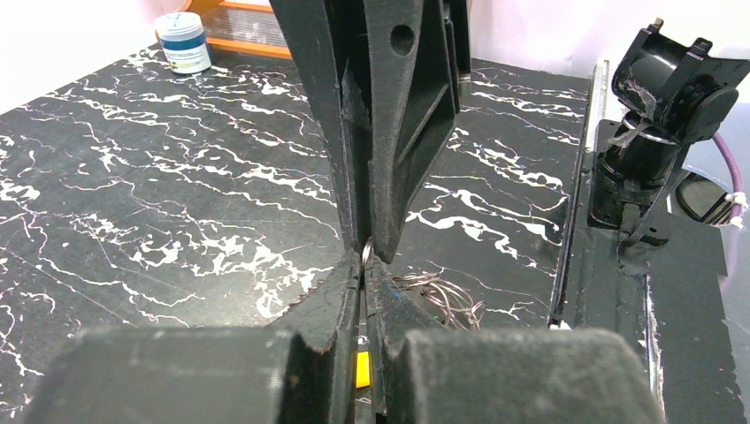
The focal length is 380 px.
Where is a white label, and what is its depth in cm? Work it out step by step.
Pixel: (188, 61)
Opposite edges: (169, 62), (209, 57)
Span in the image = √((209 - 169)² + (62 - 57)²) = 40 px
Real span ≈ 5.8 cm
Depth = focal length · real span / span in the image = 380 · 5.8 / 40 = 55.1 cm
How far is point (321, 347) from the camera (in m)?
0.041
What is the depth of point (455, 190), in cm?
40.4
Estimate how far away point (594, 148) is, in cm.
44.7
